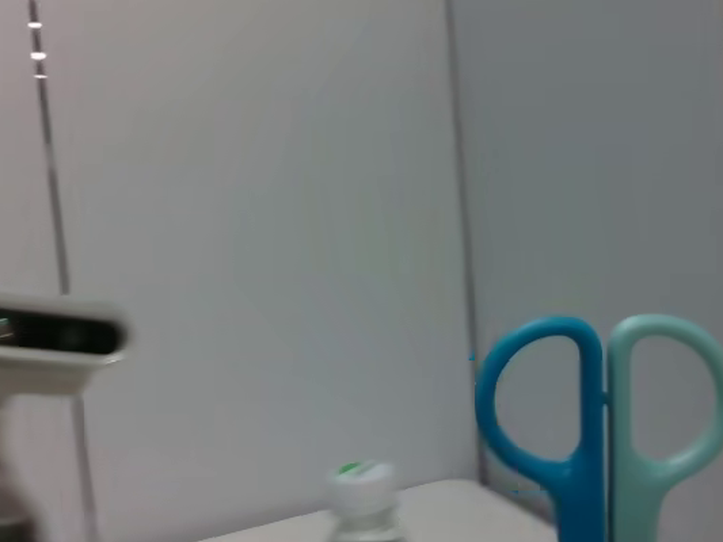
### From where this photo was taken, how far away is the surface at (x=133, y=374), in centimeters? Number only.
77.9

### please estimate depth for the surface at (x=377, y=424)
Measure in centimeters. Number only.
87.5

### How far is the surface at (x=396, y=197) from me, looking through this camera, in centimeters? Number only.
86.6

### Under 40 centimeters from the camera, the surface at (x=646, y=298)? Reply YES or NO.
NO

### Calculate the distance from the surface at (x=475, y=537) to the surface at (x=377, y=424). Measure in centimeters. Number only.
17.2

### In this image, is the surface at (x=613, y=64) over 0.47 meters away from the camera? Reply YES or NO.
YES

